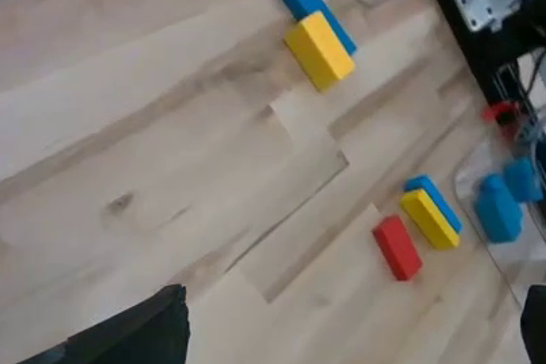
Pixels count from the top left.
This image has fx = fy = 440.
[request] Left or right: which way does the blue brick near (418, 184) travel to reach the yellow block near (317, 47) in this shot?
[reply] Left.
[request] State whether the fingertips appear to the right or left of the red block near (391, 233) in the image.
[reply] Left.
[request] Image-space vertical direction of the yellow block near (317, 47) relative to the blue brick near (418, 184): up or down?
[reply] Up.
